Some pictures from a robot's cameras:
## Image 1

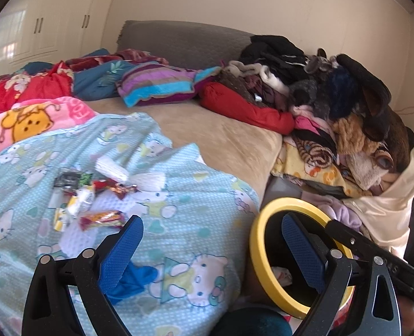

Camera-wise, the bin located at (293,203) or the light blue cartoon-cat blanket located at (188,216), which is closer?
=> the light blue cartoon-cat blanket
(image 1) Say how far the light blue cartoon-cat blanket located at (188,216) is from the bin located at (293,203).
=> 0.234 meters
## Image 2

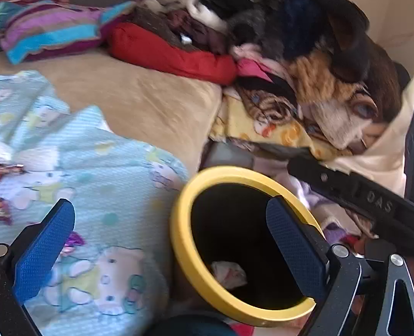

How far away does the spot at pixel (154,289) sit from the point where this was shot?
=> 0.256 meters
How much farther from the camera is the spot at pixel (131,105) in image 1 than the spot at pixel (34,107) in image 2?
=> 0.258 meters
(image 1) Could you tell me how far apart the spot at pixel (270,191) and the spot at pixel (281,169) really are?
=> 0.134 meters
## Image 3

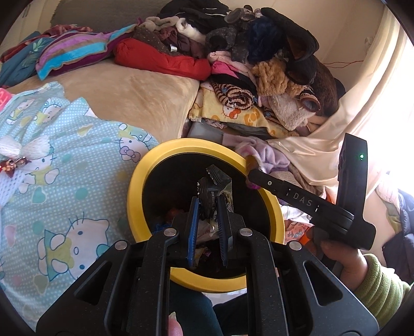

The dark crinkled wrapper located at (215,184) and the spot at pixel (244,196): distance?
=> 0.230 meters
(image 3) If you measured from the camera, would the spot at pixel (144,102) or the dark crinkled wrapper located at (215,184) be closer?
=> the dark crinkled wrapper located at (215,184)
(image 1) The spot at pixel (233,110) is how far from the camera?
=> 0.800 meters
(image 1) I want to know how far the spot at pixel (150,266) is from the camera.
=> 0.198 meters
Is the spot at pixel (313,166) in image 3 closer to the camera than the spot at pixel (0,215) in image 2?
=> nope
